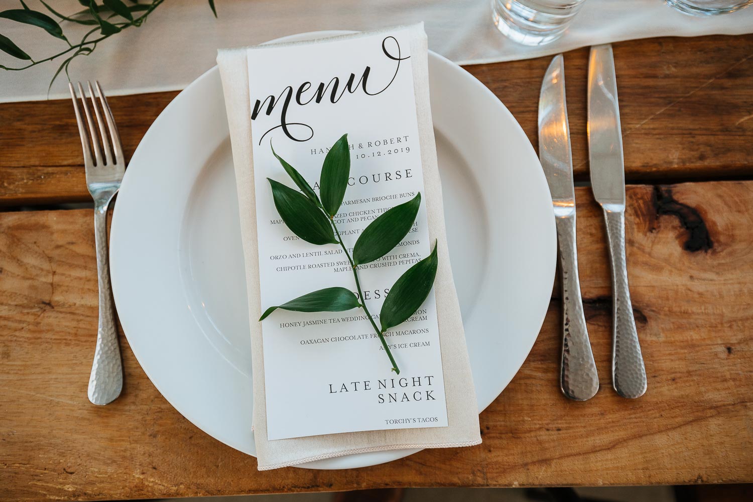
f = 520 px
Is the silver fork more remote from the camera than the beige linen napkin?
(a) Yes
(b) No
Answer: (a) Yes
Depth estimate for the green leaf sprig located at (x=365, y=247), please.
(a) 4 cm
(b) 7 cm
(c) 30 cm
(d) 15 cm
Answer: (c) 30 cm
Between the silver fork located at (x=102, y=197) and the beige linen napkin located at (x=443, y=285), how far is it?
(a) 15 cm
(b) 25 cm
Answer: (b) 25 cm
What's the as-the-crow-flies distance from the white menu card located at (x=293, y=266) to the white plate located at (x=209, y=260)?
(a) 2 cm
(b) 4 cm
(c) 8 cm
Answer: (c) 8 cm
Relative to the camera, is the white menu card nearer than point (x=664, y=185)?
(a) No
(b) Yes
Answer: (b) Yes
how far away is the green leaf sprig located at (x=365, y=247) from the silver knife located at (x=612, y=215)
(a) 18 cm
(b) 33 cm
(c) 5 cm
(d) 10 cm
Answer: (a) 18 cm
